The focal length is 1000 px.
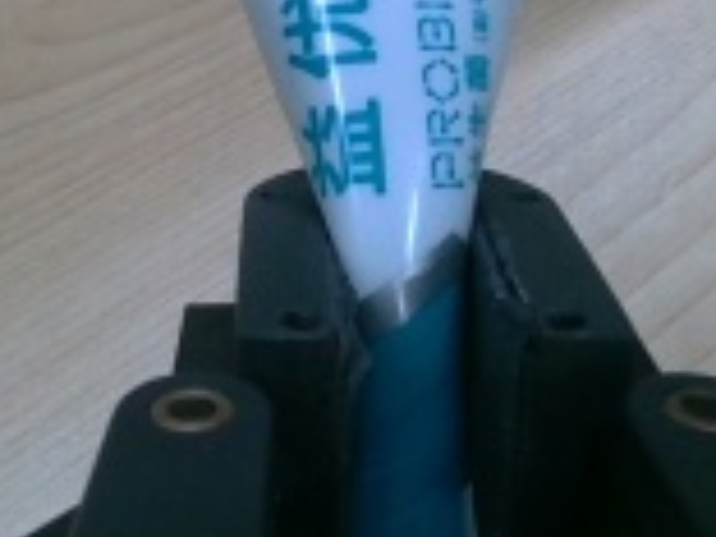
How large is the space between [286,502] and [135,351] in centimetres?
12.4

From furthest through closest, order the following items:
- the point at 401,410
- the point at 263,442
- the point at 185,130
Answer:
the point at 185,130 > the point at 401,410 > the point at 263,442

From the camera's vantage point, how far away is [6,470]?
0.19 metres

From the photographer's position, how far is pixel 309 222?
9.4cm

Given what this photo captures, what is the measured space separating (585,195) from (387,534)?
0.13 m

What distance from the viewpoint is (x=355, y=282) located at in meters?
0.09

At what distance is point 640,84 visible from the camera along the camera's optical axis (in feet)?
0.70

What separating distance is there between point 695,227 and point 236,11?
0.11 m

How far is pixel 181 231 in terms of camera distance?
20.5 centimetres

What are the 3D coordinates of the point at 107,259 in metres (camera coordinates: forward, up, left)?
(0.204, 0.002, 0.052)

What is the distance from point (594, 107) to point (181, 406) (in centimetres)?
15.8

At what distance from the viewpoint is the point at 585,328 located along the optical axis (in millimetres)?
79

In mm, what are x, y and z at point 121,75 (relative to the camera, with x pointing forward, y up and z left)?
(214, 42, 52)

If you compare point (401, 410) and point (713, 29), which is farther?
point (713, 29)

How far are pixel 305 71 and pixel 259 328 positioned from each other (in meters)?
0.02

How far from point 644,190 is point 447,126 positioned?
5.08 inches

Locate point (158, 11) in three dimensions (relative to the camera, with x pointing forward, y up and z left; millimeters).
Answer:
(218, 58, 45)

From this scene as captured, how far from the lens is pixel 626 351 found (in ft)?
0.26

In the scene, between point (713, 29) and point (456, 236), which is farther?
point (713, 29)

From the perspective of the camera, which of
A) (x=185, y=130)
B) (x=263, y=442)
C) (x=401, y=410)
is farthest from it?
(x=185, y=130)

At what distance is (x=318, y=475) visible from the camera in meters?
0.08

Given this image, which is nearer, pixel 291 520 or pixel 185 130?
pixel 291 520

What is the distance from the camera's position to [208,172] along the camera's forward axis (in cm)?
20.9
